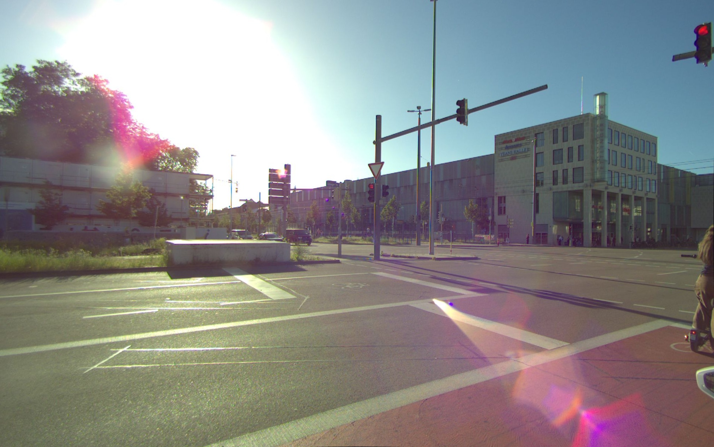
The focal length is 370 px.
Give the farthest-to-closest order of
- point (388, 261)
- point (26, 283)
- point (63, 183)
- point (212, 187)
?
1. point (212, 187)
2. point (63, 183)
3. point (388, 261)
4. point (26, 283)

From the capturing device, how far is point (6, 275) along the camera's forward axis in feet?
29.6

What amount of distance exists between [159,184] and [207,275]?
132 feet

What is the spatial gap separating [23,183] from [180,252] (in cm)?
3893

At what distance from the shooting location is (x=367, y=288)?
847cm

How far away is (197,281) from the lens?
28.7 feet

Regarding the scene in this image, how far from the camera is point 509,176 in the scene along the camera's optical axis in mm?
71123

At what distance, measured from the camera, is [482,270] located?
482 inches

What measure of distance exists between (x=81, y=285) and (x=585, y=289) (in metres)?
11.6

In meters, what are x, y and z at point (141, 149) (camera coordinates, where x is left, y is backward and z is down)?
(31.48, -52.86, -10.69)

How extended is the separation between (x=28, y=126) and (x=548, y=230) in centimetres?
7757

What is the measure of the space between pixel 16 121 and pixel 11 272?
2140 inches

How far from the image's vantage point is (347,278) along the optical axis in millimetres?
9506

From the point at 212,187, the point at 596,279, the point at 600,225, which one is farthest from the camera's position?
the point at 600,225

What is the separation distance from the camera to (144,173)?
4338 centimetres

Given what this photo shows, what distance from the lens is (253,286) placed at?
828 cm

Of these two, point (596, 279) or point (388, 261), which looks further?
point (388, 261)

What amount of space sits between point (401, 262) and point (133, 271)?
8.69 m

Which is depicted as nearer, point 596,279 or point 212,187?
point 596,279

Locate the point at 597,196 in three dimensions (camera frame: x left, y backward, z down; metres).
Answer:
(-44.54, -68.64, -5.35)

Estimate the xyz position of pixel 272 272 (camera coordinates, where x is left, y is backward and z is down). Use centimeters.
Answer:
(246, -1031, 126)

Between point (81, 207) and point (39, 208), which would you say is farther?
point (81, 207)

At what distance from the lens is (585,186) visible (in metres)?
60.1
